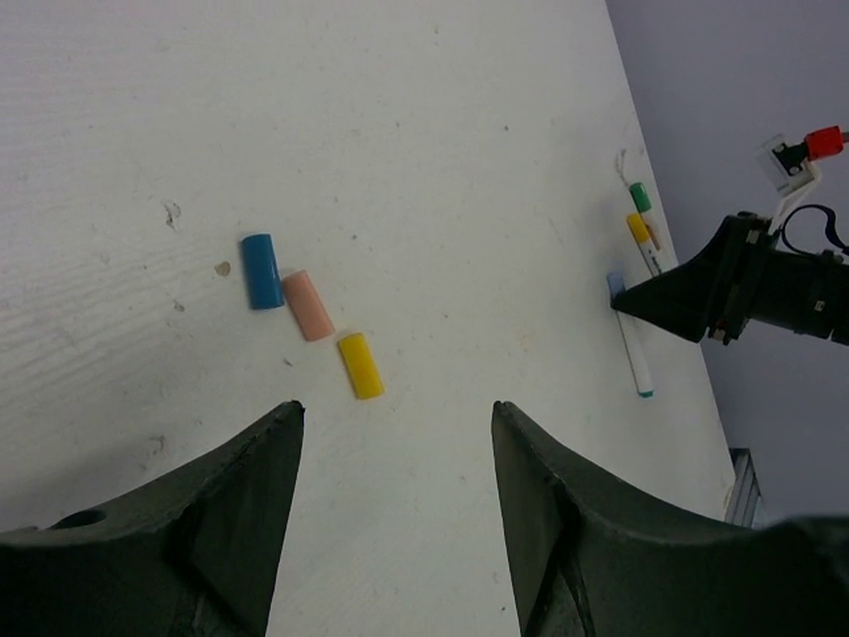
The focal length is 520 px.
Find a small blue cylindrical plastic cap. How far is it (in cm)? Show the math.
Location: (258, 248)
Opposite edges: (255, 235), (268, 308)
Apparent span = √((268 − 255)² + (308 − 235)²) = 74 px
True span ≈ 3.0 cm
Distance from the camera = focal length × true span / apparent span = 520 × 3.0 / 74 = 21.1 cm
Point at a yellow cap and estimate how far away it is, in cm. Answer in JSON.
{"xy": [634, 219], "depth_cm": 51.5}
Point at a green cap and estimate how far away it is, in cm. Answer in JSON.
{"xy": [638, 191], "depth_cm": 53.2}
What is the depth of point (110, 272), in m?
0.177
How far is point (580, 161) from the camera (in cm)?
45.7
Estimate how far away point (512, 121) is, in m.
0.383
